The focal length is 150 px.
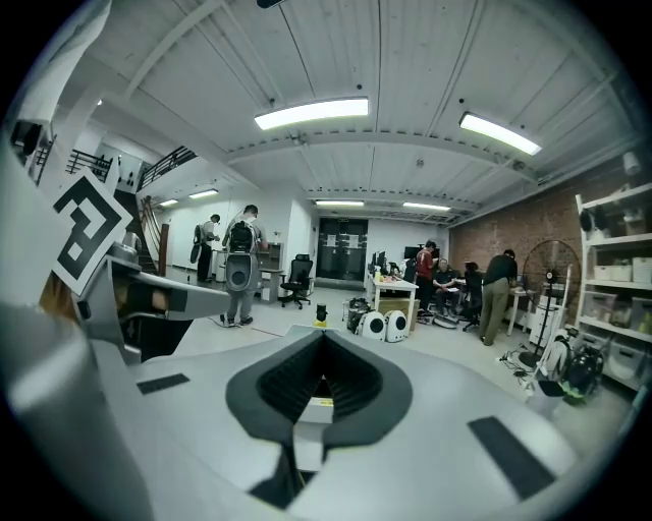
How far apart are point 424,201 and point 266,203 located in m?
3.92

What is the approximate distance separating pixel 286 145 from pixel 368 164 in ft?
4.92

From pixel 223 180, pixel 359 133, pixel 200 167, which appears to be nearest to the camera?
pixel 359 133

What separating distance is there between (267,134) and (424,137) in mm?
2299

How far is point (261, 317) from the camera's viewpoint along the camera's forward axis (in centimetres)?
223.5

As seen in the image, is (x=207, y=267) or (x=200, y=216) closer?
(x=207, y=267)

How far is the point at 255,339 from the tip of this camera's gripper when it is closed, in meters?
2.00

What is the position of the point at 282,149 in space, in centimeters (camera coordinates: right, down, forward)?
(-67.9, -169.4, 202.9)

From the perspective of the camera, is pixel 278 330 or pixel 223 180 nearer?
pixel 278 330

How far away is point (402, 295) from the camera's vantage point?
231.8cm

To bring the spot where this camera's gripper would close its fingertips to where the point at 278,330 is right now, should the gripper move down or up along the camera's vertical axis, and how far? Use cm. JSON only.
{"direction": "down", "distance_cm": 93.2}

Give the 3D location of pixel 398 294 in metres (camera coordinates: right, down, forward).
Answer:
(1.142, 0.568, 2.282)

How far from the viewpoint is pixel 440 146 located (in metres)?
1.55

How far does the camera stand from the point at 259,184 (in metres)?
3.48

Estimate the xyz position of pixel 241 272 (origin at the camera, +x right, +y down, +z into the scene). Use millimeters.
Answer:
(-1119, 176, 1878)

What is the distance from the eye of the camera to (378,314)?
178.3 cm

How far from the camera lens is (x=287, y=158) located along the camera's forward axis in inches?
100.22

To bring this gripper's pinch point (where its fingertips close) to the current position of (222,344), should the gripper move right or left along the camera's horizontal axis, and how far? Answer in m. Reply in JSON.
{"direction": "left", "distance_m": 1.170}

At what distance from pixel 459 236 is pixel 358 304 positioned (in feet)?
13.92

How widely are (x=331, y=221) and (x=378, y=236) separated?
5.012ft

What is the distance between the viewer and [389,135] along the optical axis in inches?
67.31

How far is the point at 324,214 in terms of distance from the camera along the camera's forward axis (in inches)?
181.63

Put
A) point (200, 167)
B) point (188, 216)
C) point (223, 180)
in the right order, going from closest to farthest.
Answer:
1. point (200, 167)
2. point (223, 180)
3. point (188, 216)

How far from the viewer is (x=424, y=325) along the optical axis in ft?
7.49

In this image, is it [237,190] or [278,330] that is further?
[237,190]

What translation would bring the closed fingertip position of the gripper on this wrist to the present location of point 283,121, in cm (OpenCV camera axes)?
(-45.3, -152.2, 118.2)

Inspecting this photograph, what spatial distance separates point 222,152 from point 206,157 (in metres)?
0.32
